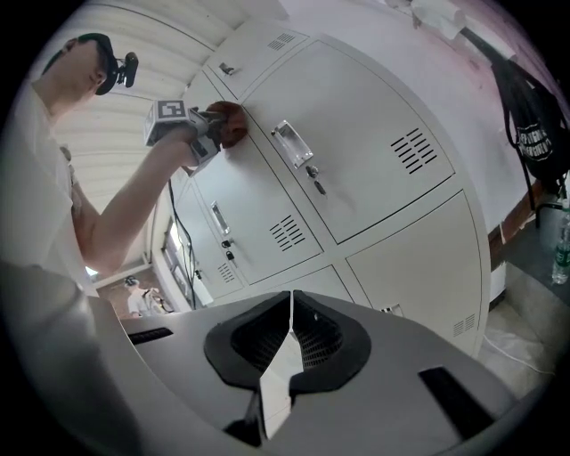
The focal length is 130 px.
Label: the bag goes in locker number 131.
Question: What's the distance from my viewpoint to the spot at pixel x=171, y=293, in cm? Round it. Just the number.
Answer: 269

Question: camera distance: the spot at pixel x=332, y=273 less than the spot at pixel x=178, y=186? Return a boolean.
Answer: true

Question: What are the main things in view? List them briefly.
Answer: Lockers, a person in a cap, a black bag, a bottle, gripper jaws

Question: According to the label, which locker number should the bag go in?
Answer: The bag should go in locker number 131.

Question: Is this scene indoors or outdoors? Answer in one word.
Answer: Indoors

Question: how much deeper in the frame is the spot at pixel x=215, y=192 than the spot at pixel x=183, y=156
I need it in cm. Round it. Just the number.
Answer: 17

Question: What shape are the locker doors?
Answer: The locker doors are rectangular, though the lens makes them look curved.

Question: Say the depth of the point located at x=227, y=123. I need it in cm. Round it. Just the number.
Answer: 27

